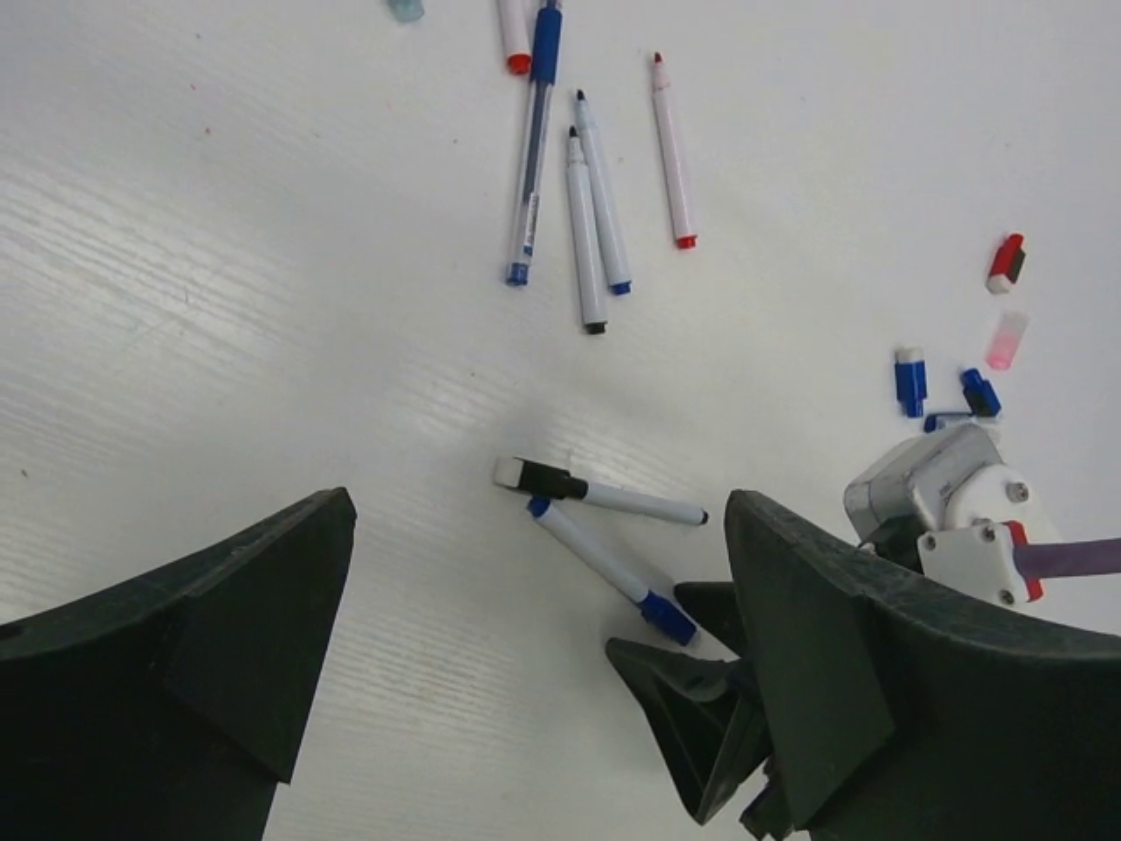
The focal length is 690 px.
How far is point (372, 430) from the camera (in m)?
0.26
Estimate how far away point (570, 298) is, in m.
0.29
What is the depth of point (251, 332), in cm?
23.6
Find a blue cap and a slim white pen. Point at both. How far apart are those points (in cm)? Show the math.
Blue cap: pixel (662, 614), depth ≈ 31.4 cm
Slim white pen: pixel (617, 267), depth ≈ 29.8 cm
Gap across the image ≈ 15.7 cm
Depth gap = 31.4 − 29.8 = 1.6 cm
Distance = √(gap across the image² + depth gap²) = √(15.7² + 1.6²) = 15.8 cm
